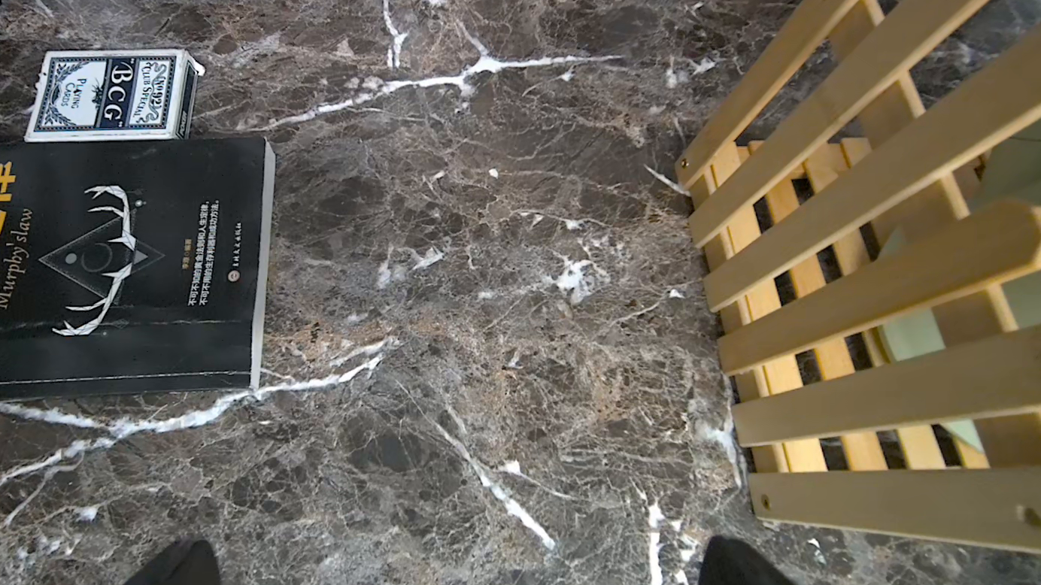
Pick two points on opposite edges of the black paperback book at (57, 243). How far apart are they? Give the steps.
Actual size ≈ 14.8 cm
Endpoints: (55, 143), (61, 395)
Apparent size = √((61 − 55)² + (395 − 143)²) = 252 px
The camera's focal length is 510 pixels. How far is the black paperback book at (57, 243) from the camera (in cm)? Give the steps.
Depth = focal length × actual size ÷ apparent size = 510 × 14.8 ÷ 252 = 30.0 cm
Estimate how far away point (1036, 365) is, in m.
0.143
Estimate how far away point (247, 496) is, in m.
0.266
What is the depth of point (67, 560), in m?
0.252
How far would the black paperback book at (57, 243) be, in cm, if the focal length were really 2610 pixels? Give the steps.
Depth = focal length × actual size ÷ apparent size = 2610 × 14.8 ÷ 252 = 153.3 cm
